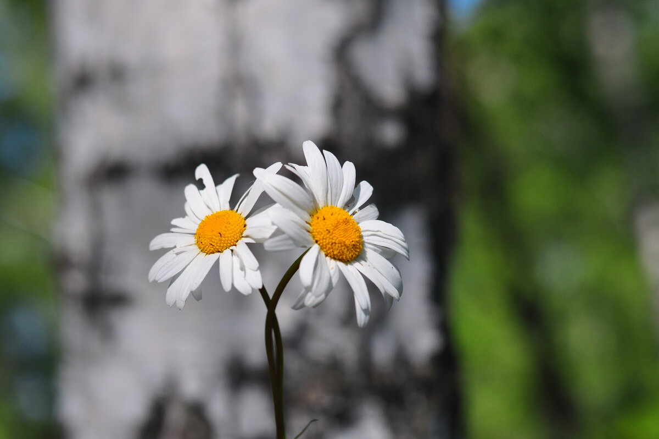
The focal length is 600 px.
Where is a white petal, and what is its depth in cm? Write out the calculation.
Pixel: (316, 171)
Endpoints: (310, 140), (324, 205)
Span in the image = sqrt((324 - 310)^2 + (205 - 140)^2) = 66 px
Real span: about 2.1 cm
Distance = focal length * real span / span in the image = 600 * 2.1 / 66 = 19.1 cm
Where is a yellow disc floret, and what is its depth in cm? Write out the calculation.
Pixel: (336, 233)
Endpoints: (317, 210), (356, 257)
Span in the image = sqrt((356 - 317)^2 + (257 - 210)^2) = 61 px
Real span: about 1.8 cm
Distance = focal length * real span / span in the image = 600 * 1.8 / 61 = 17.7 cm
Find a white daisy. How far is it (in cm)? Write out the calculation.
Pixel: (333, 230)
Endpoints: (289, 165), (388, 306)
Span in the image = sqrt((388 - 289)^2 + (306 - 165)^2) = 172 px
Real span: about 5.2 cm
Distance = focal length * real span / span in the image = 600 * 5.2 / 172 = 18.1 cm
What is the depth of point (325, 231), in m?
0.18
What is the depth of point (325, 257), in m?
0.18
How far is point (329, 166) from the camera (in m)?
0.19
